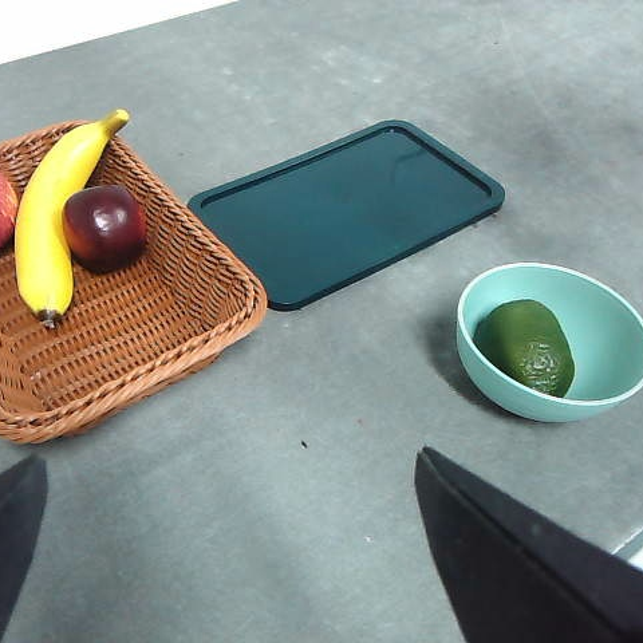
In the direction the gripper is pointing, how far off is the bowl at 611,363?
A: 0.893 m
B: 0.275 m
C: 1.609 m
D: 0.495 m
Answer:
B
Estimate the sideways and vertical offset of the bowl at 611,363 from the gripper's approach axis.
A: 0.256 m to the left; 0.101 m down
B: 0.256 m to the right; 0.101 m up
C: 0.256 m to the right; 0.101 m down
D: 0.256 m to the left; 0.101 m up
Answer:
C
